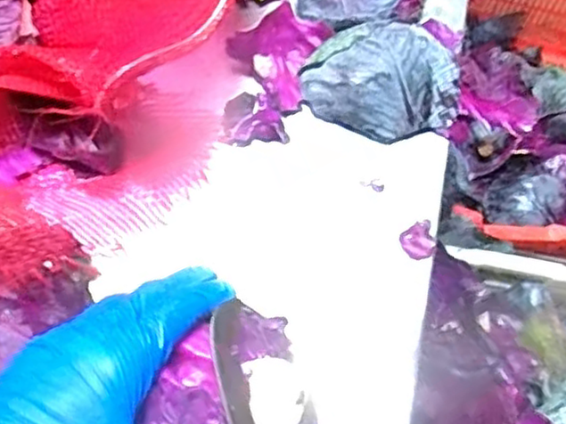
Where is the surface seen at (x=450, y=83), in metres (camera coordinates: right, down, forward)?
(0.125, -0.096, 0.517)

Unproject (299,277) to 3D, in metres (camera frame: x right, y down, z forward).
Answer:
(0.012, 0.046, 0.491)

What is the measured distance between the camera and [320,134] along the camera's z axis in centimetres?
52.2

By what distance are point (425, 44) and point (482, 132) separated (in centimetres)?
66.9

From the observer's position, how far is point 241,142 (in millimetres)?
516

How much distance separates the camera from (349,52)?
0.506 m

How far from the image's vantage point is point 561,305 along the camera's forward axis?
42.17 inches

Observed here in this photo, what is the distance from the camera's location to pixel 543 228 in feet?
3.391

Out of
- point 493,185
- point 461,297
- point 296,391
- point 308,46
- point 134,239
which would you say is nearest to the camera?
point 296,391

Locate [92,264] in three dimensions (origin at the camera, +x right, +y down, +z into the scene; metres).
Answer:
(-0.123, 0.034, 0.459)

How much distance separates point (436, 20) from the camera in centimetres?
55.4

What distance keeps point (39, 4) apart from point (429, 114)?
0.941ft

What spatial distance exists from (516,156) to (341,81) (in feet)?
2.369

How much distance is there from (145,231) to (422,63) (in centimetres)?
22.9

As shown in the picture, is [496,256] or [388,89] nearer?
[388,89]

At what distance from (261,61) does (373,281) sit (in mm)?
185

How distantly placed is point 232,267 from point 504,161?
775mm

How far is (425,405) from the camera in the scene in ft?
2.470

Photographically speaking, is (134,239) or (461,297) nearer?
(134,239)

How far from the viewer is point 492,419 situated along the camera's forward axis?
77.7 cm

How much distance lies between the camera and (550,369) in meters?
0.929

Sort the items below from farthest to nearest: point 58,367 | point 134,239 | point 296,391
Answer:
point 134,239 → point 296,391 → point 58,367

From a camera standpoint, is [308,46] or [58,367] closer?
[58,367]
